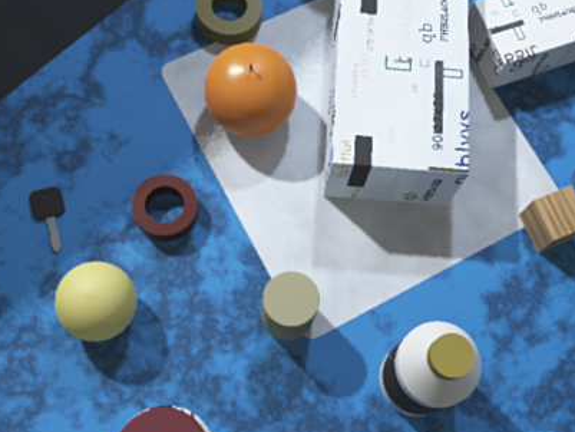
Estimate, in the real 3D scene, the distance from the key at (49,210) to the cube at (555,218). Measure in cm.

Around 42 cm, point to point.

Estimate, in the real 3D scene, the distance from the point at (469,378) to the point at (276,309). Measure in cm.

Around 15 cm, point to point.

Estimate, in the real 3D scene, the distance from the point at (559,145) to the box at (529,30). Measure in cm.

Around 11 cm, point to point.

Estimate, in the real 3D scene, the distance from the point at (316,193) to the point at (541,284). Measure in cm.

Around 21 cm, point to point.

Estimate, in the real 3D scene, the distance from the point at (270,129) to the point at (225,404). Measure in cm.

Around 23 cm, point to point.

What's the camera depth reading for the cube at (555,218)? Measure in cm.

67 cm, roughly.

